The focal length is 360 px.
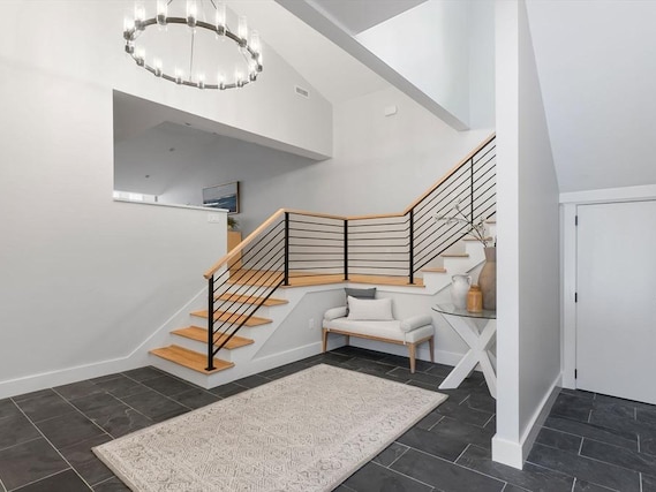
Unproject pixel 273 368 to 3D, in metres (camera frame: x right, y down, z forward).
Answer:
(-0.61, 1.38, 4.03)

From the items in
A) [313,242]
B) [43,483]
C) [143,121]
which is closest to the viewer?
[43,483]

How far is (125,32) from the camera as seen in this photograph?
100 inches

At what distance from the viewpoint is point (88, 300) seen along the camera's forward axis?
148 inches

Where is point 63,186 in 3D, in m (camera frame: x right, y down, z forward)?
(-2.62, -0.60, 3.55)

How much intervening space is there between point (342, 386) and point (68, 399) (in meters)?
2.50

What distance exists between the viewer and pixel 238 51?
16.5 feet

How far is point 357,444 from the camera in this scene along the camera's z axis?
7.93 feet

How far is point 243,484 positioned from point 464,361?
2279mm

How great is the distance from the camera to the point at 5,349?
3.26 metres

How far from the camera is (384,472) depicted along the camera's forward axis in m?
2.13

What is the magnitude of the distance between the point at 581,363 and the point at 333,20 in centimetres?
381

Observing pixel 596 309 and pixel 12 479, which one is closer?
pixel 12 479

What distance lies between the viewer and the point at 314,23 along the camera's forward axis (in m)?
2.41

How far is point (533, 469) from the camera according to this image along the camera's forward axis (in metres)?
2.16

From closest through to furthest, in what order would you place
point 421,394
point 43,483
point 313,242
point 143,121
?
point 43,483, point 421,394, point 143,121, point 313,242

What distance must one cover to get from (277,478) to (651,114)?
3562 millimetres

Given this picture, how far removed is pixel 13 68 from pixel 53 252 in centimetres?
171

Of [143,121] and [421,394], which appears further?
[143,121]

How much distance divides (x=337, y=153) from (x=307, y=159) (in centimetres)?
71

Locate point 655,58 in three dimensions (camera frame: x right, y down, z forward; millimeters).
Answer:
(2168, -1244, 2344)

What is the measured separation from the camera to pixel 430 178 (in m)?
5.36

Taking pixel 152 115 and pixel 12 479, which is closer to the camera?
pixel 12 479
